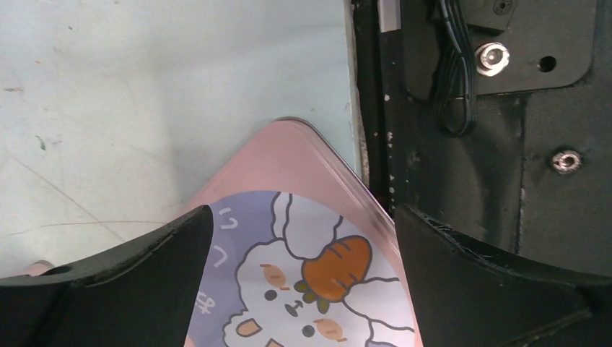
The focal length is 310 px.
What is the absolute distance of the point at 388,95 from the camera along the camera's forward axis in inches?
6.09

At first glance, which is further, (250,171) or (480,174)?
(250,171)

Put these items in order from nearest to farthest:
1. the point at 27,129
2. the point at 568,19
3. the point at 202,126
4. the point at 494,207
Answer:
the point at 568,19
the point at 494,207
the point at 202,126
the point at 27,129

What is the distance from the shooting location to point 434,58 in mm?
143

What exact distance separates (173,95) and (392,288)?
17.5 centimetres

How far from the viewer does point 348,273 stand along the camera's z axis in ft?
0.565

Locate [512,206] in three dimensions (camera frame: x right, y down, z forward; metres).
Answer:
(0.097, 0.015, 0.146)

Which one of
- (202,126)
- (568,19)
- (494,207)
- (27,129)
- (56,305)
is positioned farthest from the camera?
(27,129)

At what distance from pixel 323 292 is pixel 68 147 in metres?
0.222

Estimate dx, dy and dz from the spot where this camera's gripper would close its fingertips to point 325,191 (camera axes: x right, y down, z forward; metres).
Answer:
(0.012, -0.008, 0.016)

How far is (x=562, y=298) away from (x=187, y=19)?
0.682 ft

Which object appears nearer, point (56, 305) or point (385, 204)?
point (56, 305)

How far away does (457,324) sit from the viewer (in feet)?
0.291

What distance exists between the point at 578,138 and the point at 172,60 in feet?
0.710

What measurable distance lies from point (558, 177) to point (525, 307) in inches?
4.14

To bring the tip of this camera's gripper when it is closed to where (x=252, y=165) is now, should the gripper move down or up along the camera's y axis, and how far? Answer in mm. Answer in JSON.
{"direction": "up", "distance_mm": 22}

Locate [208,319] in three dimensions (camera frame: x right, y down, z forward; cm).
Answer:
(-7.0, 10.2, 21.7)

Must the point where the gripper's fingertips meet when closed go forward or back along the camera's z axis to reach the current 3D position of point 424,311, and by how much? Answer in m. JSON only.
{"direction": "back", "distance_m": 0.036}

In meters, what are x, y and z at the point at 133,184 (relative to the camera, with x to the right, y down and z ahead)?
(-0.128, 0.008, 0.226)

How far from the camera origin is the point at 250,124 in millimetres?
185

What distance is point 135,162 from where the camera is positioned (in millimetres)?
221

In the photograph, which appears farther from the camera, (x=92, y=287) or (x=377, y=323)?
(x=377, y=323)

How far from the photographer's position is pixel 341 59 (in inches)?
6.32

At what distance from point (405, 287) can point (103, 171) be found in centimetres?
22.6

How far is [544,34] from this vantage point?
126 millimetres

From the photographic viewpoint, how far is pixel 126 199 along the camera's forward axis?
23.2 centimetres

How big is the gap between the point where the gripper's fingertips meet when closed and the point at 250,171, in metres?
0.047
